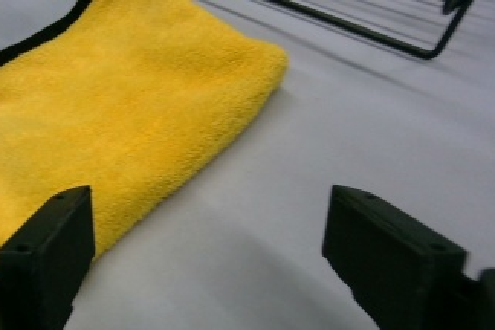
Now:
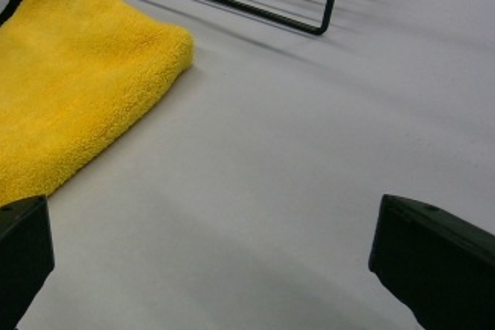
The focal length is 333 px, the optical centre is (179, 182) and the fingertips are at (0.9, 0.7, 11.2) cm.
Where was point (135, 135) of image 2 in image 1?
[218, 165]
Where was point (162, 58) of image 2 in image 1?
[256, 81]
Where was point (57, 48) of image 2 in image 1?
[130, 58]
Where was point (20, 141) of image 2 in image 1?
[98, 170]
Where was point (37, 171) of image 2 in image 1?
[118, 207]
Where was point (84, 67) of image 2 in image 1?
[162, 84]
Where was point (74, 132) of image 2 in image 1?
[158, 162]
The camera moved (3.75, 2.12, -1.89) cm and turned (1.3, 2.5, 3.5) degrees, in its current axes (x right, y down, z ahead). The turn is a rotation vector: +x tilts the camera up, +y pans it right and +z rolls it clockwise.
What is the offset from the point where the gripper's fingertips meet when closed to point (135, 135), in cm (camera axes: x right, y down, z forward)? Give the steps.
Same point in image 1: (218, 165)
Lens distortion: small
With the camera's turn undone = (218, 165) rotated by (-1.3, -2.5, -3.5) degrees = (202, 171)
Shift in x = 202 − 135 = 67 px
Pixels from centre = 202 − 179 = 23 px
Depth = (focal length × move right − pixels from centre × move ahead) / shift = (333 × 3.75 − 23 × (-1.89)) / 67 = (1248.75 − (-43.47)) / 67 = 1292.22 / 67 = 19.3 cm
Right of the camera = (x − centre x) × depth / focal length = (135 − 179) × 19.3 / 333 = -2.6 cm
Down from the camera = (y − centre y) × depth / focal length = (135 − 182) × 19.3 / 333 = -2.7 cm
From the fingertips = (right, down, depth) − fingertips = (-2.6, -2.7, 19.3) − (0.9, 0.7, 11.2) = (-3.5, -3.4, 8.1) cm
If I closed now, would that point be between the fingertips? no
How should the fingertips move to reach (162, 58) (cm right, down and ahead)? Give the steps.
Same point in image 1: (256, 81)
Lens distortion: small
With the camera's turn undone = (256, 81) rotated by (-1.3, -2.5, -3.5) degrees = (234, 86)
Shift in x = 234 − 162 = 72 px
Pixels from centre = 234 − 179 = 55 px
Depth = (focal length × move right − pixels from centre × move ahead) / shift = (333 × 3.75 − 55 × (-1.89)) / 72 = (1248.75 − (-103.95)) / 72 = 1352.7 / 72 = 18.8 cm
Right of the camera = (x − centre x) × depth / focal length = (162 − 179) × 18.8 / 333 = -1.0 cm
Down from the camera = (y − centre y) × depth / focal length = (58 − 182) × 18.8 / 333 = -7.0 cm
From the fingertips = (right, down, depth) − fingertips = (-1.0, -7.0, 18.8) − (0.9, 0.7, 11.2) = (-1.9, -7.7, 7.6) cm
If I closed now, would that point be between the fingertips? no
